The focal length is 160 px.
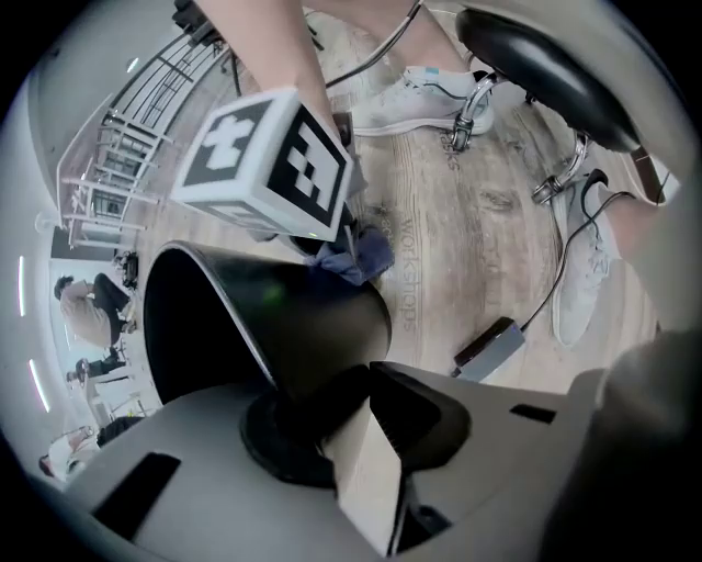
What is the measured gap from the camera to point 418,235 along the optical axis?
0.265m

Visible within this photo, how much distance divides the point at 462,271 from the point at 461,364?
0.493ft

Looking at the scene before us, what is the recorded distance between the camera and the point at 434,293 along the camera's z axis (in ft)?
0.842

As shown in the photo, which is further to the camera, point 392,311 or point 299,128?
point 392,311

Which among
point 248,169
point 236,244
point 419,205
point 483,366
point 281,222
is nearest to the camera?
point 248,169

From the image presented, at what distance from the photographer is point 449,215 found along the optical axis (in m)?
0.250

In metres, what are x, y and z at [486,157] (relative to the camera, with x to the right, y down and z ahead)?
(0.261, -0.238, 0.224)

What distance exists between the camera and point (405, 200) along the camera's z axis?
0.271 m

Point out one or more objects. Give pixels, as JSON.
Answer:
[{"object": "trash bin", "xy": [313, 319]}]

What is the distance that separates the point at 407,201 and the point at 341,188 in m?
0.212

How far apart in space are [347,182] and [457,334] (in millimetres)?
277

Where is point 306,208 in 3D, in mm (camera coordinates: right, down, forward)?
(-24, -38, 83)

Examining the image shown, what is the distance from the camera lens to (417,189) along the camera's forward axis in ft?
0.870

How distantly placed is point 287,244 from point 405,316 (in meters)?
0.214

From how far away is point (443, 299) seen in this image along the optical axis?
0.828ft

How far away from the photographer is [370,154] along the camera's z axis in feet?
0.949

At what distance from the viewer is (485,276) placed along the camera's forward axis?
0.764 feet

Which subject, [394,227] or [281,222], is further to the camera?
[394,227]
